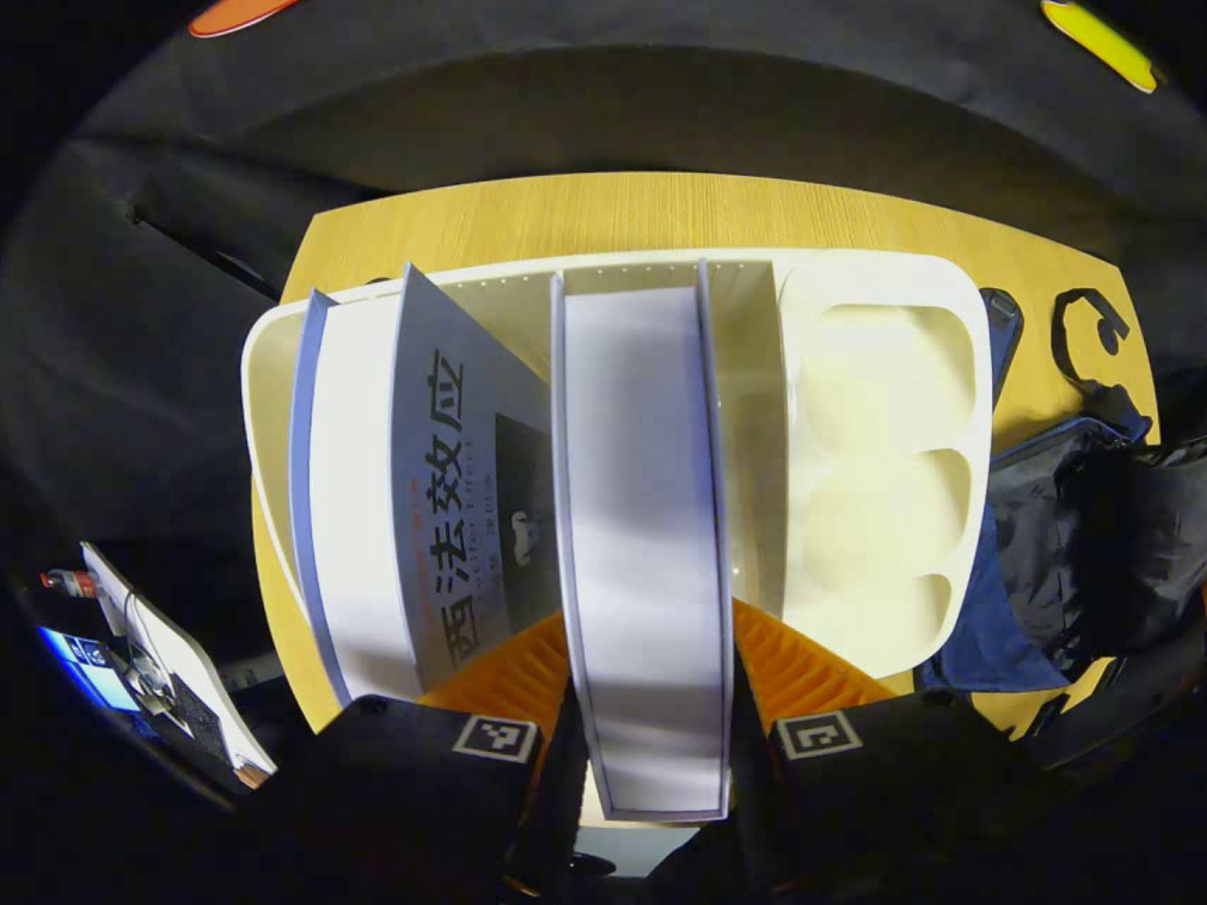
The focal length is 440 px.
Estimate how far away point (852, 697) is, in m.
0.08
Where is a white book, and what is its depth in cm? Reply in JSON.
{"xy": [637, 425], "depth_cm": 10.1}
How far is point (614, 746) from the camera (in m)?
0.09
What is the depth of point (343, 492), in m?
0.10
